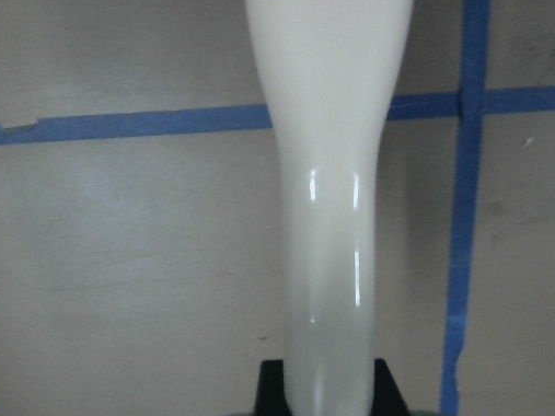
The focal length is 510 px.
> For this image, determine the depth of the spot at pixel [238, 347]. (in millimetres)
250 millimetres or so.
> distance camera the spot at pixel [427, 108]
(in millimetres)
Around 200 millimetres.
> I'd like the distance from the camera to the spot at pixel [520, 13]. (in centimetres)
Estimated at 19 centimetres.
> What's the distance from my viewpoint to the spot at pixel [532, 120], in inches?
Depth: 8 inches.
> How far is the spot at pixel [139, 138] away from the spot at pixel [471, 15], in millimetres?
~137 millimetres
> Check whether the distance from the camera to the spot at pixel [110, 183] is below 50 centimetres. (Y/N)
Y
